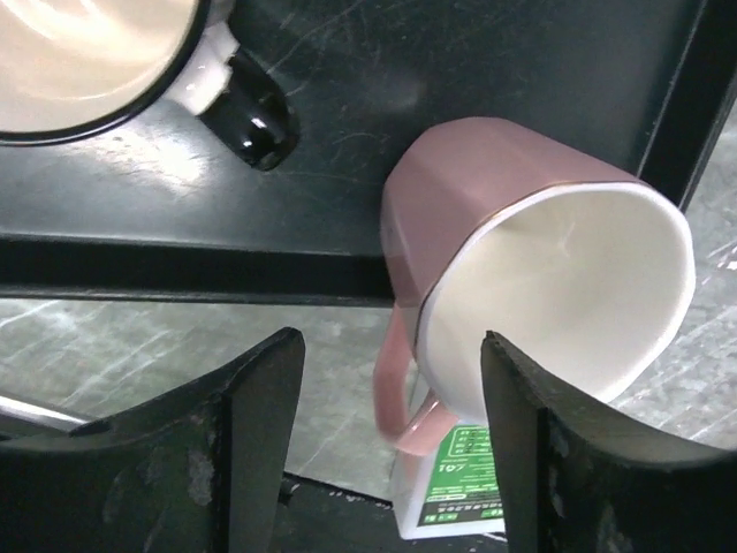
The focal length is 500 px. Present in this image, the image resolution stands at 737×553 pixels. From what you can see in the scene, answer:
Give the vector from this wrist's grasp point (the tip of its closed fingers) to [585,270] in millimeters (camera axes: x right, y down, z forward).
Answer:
(65, -20, 10)

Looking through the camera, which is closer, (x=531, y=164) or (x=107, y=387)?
(x=531, y=164)

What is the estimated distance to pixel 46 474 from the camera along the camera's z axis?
0.05 meters

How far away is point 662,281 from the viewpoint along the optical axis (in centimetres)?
13.7

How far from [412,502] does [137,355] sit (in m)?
0.17

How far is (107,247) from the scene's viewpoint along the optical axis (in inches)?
8.69

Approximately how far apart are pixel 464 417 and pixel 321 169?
0.12 m

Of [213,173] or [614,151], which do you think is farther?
[614,151]

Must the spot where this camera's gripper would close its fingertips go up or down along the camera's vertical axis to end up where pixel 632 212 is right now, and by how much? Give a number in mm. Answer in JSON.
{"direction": "up", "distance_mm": 36}

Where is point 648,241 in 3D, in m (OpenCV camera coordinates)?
(0.079, -0.010, 0.133)

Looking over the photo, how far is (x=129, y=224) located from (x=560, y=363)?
182 millimetres

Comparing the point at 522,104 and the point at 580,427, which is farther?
the point at 522,104

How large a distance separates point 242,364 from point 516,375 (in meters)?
0.06

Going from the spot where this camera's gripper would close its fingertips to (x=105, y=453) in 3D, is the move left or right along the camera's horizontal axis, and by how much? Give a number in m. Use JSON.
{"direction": "left", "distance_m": 0.037}

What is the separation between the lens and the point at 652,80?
0.720ft

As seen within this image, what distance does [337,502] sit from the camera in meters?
0.33

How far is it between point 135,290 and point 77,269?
25mm

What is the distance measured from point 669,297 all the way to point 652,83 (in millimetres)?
134

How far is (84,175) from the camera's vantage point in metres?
0.21

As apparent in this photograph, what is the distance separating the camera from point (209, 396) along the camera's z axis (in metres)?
0.09

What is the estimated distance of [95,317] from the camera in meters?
0.24

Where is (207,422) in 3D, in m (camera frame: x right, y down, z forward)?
(-0.026, 0.023, 0.082)

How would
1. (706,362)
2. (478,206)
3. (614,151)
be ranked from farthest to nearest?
(706,362) → (614,151) → (478,206)

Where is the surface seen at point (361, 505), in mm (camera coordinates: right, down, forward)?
(-4, 153, 333)

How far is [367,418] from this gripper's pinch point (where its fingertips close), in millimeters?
161

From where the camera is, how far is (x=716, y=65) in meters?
0.20

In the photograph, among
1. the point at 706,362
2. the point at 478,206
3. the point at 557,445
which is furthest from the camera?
the point at 706,362
